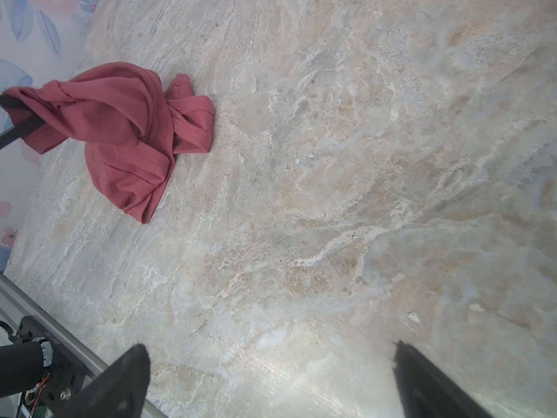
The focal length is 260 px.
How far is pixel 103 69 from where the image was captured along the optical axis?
31.7 centimetres

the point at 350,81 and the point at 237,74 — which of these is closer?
the point at 350,81

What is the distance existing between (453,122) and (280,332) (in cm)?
23.6

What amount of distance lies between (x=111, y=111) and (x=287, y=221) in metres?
0.24

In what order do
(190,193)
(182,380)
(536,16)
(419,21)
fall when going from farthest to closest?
(190,193) > (182,380) > (419,21) > (536,16)

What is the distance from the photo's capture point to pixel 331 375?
0.23 metres

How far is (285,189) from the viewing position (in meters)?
0.28

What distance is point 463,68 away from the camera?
232 millimetres

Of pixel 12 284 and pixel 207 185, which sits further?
pixel 12 284

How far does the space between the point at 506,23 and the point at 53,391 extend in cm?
66.3

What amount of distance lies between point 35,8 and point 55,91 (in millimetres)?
489

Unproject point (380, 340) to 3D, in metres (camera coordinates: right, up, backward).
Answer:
(0.084, -0.102, -0.216)

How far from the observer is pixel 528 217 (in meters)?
0.19

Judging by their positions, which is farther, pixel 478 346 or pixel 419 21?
pixel 419 21

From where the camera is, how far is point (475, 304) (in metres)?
0.20

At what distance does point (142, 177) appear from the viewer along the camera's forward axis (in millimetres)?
353

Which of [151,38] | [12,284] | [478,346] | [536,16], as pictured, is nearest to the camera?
[478,346]

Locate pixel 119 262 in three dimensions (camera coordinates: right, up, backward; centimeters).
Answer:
(-23.2, -7.4, -37.5)

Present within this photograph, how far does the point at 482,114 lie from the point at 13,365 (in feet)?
2.00

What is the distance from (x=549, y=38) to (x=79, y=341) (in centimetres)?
62.3

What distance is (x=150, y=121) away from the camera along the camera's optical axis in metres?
0.33

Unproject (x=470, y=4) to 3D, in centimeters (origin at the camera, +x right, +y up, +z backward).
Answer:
(17.4, 17.3, -24.0)

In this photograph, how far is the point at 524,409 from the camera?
0.17 meters
